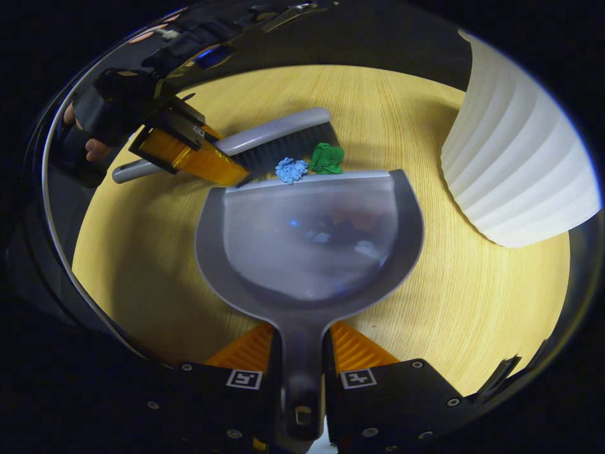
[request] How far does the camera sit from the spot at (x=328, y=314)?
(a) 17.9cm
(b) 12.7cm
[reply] (b) 12.7cm
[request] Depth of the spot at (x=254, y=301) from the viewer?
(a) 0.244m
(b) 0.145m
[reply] (b) 0.145m
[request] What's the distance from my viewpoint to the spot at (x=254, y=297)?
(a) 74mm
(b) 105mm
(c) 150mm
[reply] (c) 150mm
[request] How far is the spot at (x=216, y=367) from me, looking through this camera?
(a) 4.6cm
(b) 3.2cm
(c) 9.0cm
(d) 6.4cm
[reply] (d) 6.4cm
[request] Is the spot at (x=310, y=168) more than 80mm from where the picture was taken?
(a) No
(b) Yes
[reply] (b) Yes
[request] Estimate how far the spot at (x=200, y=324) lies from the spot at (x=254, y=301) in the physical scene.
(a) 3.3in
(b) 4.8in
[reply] (a) 3.3in
